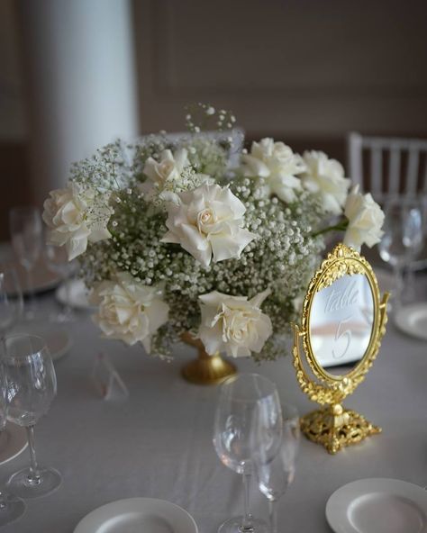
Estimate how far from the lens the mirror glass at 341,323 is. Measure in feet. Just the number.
4.8
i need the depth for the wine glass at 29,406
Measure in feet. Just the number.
4.4
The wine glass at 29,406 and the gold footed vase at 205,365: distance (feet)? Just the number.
1.2
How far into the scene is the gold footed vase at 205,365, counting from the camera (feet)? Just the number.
5.3
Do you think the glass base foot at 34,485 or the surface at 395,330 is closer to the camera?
glass base foot at 34,485
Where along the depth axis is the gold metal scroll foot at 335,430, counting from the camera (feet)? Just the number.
4.7
